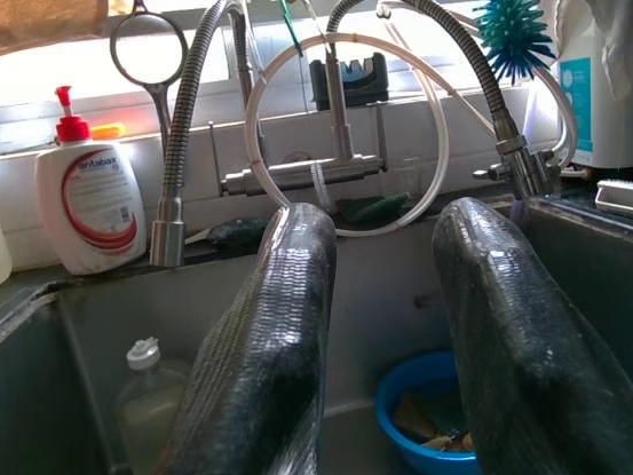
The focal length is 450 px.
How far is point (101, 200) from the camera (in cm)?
46.5
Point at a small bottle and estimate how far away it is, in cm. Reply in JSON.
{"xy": [93, 219], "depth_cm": 46.1}
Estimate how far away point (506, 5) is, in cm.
39.7
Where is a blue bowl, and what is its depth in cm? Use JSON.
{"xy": [436, 366], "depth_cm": 53.9}
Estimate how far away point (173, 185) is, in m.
0.34
